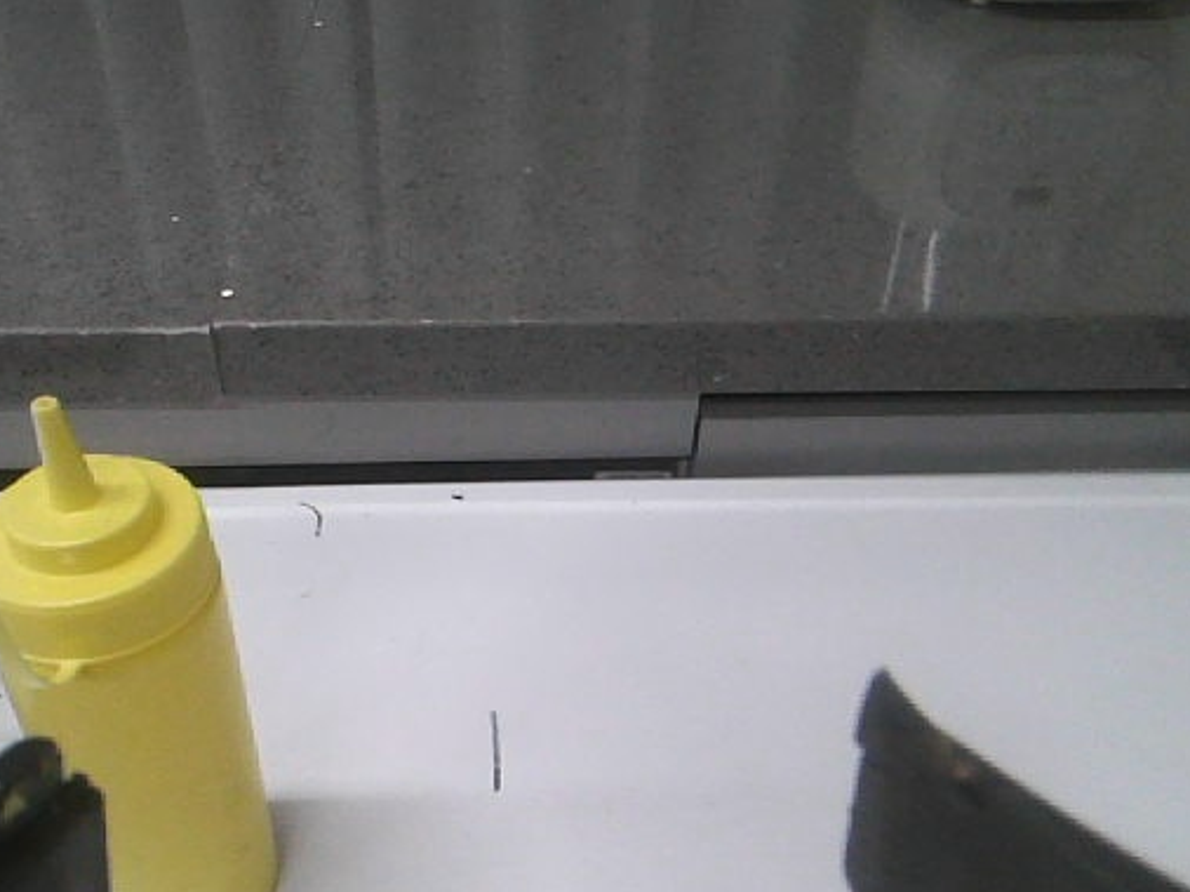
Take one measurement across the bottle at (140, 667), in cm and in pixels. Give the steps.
Physical span ≈ 5.8 cm
Endpoints: (24, 727), (229, 622)
Span in the image = √((229 − 24)² + (727 − 622)²) = 230 px
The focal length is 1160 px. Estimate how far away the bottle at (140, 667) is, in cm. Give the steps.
Distance from the camera = focal length × physical span / span in the image = 1160 × 5.8 / 230 = 29.3 cm
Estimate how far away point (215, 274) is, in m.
0.55
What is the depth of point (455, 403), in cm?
55.1
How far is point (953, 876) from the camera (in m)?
0.09
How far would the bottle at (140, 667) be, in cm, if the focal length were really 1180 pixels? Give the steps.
Distance from the camera = focal length × physical span / span in the image = 1180 × 5.8 / 230 = 29.8 cm
